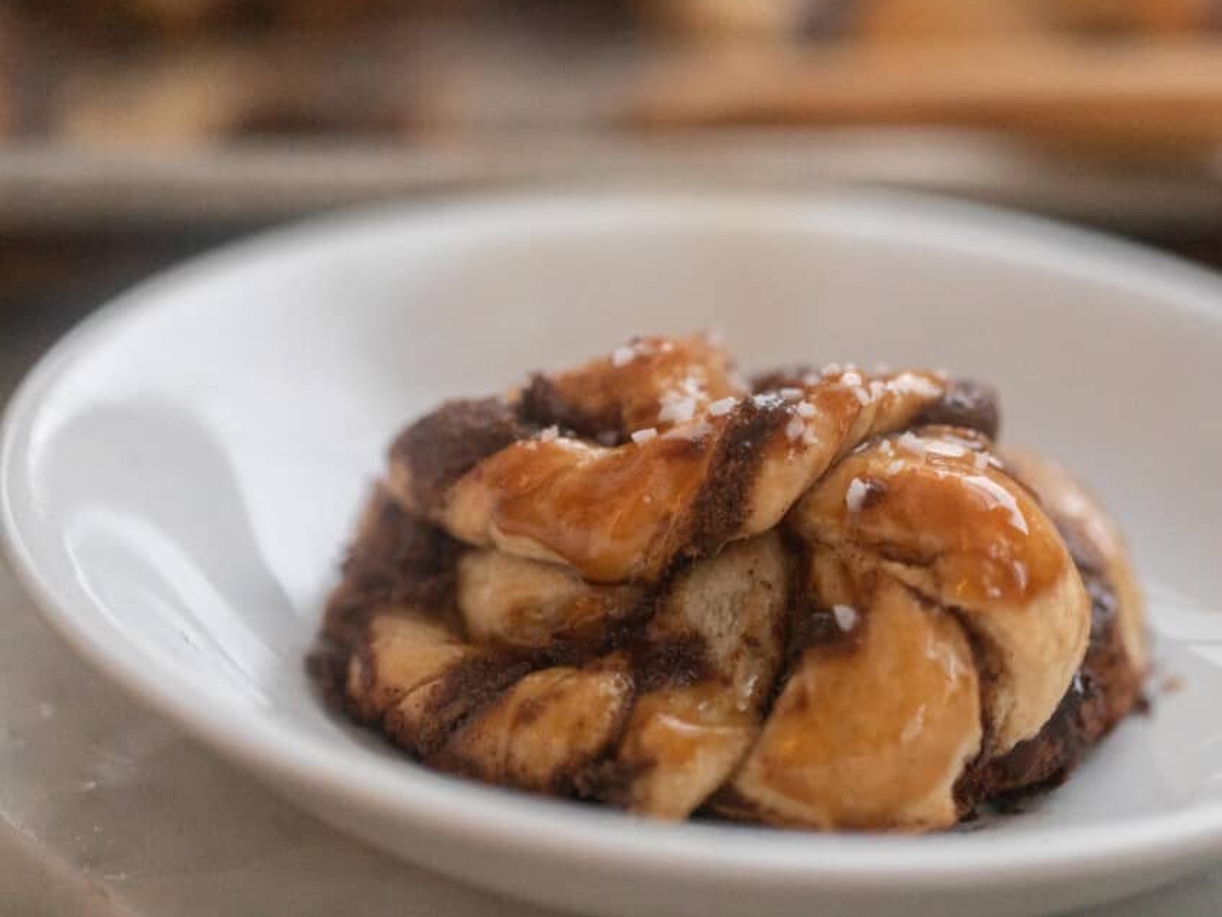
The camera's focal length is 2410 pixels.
How big is the braided pastry bun near (735,597) along its longest side in millimeters? Roughly is fine. Spell it out.
Ninety millimetres

Camera-to-braided pastry bun near (735,597) range in millimeters? Roughly is fine. Spell it out.
Two hundred seventy-five millimetres

